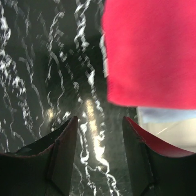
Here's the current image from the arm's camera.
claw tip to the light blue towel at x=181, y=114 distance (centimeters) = 14.3
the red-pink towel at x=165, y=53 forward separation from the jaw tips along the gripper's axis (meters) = 0.086
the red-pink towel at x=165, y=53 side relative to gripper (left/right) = right
